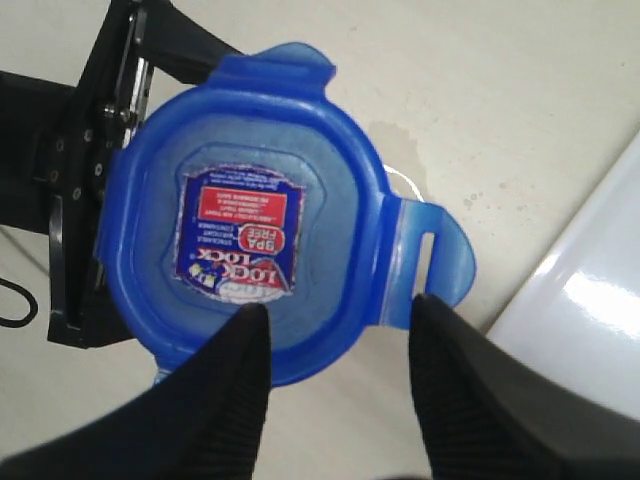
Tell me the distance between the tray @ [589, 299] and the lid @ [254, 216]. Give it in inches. 9.0 in
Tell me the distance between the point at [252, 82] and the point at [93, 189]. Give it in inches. 2.7 in
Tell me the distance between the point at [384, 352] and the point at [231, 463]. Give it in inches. 9.6 in
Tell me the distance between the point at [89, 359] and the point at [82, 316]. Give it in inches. 8.6 in
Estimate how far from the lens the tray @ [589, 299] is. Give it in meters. 0.285 m
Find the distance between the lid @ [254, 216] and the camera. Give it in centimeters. 14.3 cm
